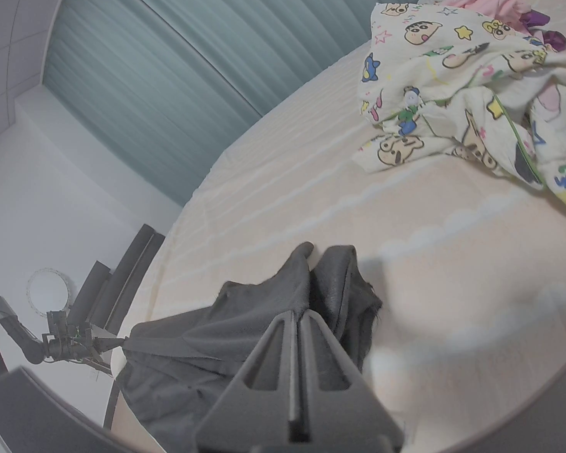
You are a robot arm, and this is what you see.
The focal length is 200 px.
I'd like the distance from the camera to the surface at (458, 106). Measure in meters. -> 0.097 m
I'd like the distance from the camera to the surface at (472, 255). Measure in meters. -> 0.098 m
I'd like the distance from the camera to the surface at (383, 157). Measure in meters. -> 0.187 m
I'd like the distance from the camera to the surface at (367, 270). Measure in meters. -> 0.151 m
